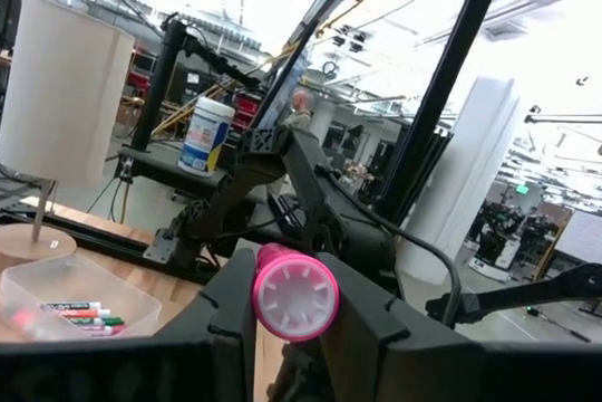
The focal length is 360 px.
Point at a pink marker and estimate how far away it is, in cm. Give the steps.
Pixel: (294, 293)
Edges: (254, 289), (339, 299)
Size in the image = sqrt((339 - 254)^2 + (299 - 289)^2) = 86 px
Actual size: about 2.0 cm
Distance from the camera = focal length * actual size / size in the image = 360 * 2.0 / 86 = 8.4 cm
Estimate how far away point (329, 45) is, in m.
4.962
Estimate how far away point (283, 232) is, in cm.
108.7
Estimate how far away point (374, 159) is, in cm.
490.1
